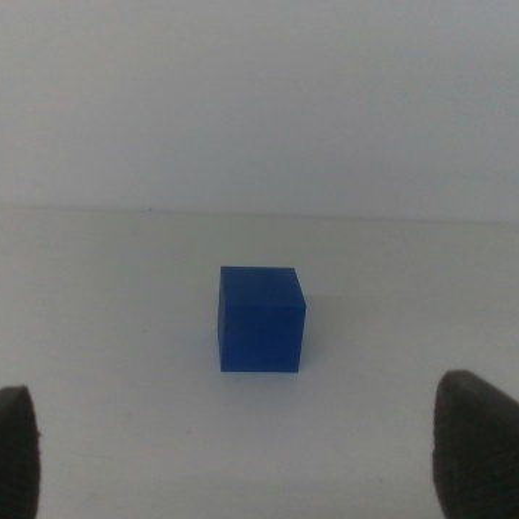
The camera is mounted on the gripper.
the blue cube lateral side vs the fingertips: right
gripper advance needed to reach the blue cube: 251mm
